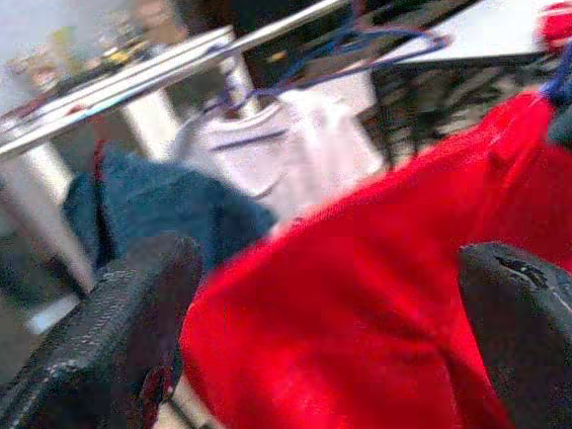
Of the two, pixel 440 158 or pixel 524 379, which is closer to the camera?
pixel 524 379

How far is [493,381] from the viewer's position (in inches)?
3.40

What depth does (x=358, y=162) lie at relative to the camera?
755 millimetres

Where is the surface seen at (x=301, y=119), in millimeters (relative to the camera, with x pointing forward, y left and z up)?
(723, -26, 163)

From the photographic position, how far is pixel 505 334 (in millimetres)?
80

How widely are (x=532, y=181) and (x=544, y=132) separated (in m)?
0.022

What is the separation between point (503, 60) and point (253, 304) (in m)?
0.841

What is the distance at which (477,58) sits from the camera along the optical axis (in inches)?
33.23

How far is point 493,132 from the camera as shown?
18.0 centimetres

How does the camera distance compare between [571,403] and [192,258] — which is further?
[192,258]

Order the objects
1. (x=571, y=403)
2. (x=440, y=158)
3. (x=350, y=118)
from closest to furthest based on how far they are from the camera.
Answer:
1. (x=571, y=403)
2. (x=440, y=158)
3. (x=350, y=118)

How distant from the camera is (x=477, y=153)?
17.6 cm

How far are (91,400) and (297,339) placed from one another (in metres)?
0.137

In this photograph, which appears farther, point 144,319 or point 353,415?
point 353,415

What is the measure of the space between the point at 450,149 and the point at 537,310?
0.119m

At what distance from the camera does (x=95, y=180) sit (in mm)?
636

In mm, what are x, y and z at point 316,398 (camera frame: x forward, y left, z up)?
(188, -14, -85)

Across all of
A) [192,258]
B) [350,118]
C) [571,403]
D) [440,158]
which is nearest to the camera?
[571,403]

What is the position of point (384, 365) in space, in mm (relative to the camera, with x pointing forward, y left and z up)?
(196, -47, -73)

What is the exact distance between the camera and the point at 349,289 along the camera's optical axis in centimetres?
18.4

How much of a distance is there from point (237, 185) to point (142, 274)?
73.6 cm

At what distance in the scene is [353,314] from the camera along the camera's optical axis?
0.189 metres

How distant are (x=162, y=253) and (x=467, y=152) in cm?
14.2
